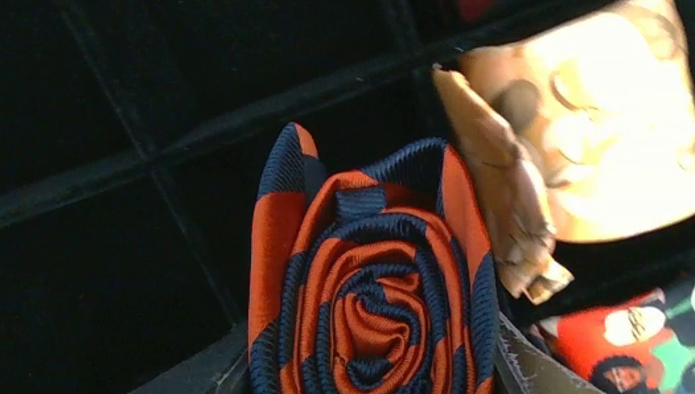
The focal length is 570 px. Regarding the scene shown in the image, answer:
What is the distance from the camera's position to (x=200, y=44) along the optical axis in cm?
20.3

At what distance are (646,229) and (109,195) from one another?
0.183 m

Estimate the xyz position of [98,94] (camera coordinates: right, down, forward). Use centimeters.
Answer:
(-8.6, -3.5, 21.0)

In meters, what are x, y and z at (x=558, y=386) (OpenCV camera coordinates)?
(0.032, 0.029, 0.082)

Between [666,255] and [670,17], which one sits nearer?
[670,17]

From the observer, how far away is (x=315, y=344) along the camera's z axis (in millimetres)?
101

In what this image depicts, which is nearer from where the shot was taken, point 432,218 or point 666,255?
point 432,218

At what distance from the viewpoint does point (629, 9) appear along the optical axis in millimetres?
131

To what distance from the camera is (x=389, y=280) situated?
4.23 inches

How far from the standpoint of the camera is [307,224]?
0.114 meters

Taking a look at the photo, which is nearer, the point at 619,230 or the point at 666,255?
the point at 619,230

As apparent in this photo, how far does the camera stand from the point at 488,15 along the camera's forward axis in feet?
0.475

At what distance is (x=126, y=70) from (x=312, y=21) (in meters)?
0.064

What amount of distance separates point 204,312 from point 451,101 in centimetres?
13.9

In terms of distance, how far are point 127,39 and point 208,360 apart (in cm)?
11.3

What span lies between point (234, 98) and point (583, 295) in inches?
5.36

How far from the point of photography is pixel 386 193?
0.390 ft

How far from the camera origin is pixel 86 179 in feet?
0.564

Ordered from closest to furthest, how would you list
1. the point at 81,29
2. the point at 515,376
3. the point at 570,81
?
the point at 515,376 → the point at 570,81 → the point at 81,29

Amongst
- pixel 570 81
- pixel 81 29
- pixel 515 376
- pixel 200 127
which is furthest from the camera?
pixel 200 127

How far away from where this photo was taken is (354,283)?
10.7cm

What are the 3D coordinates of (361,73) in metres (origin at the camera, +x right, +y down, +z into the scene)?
(0.005, -0.036, 0.168)
